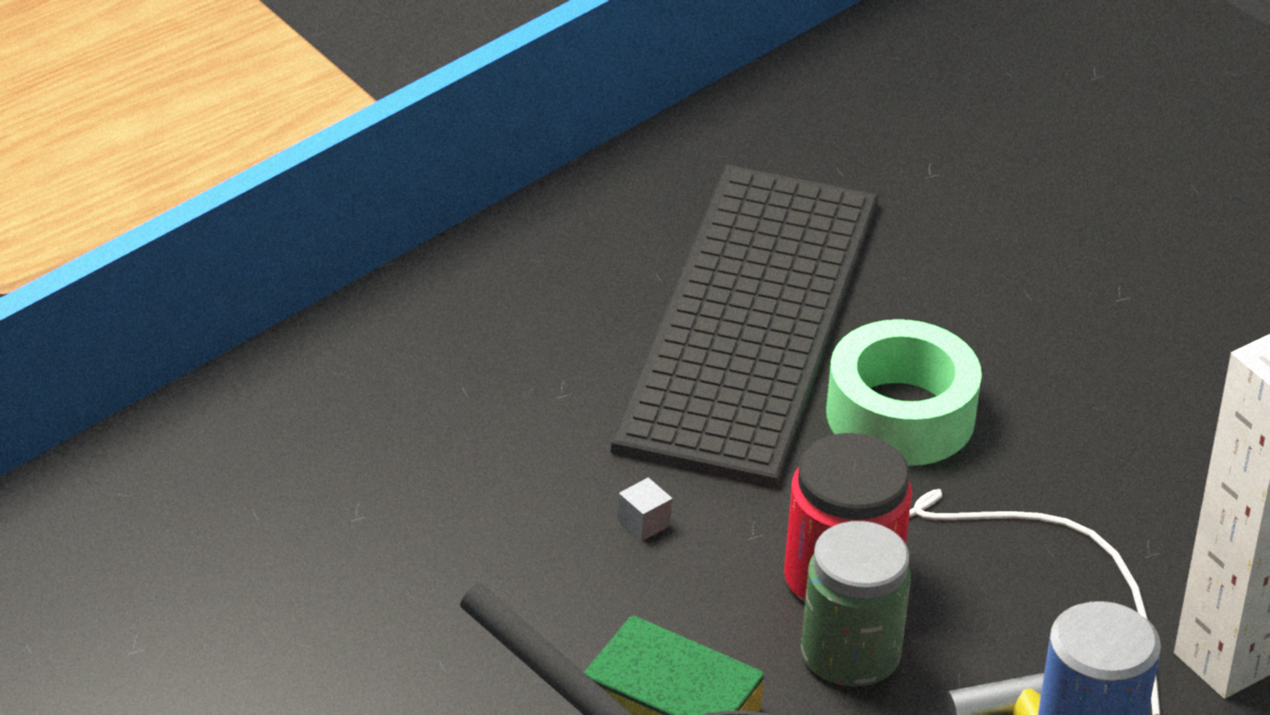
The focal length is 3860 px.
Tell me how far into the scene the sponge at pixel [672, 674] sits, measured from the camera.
2.72 m.

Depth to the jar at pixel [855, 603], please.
2.71 m.

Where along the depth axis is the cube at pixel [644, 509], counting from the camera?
2.86 m.

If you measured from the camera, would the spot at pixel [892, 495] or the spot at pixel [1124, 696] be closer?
The spot at pixel [1124, 696].

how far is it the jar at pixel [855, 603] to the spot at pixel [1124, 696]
0.43 m.

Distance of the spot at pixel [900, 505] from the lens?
2.77 m.

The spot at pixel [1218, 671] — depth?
2.77 m.

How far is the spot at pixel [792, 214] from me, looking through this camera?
3.14 m.

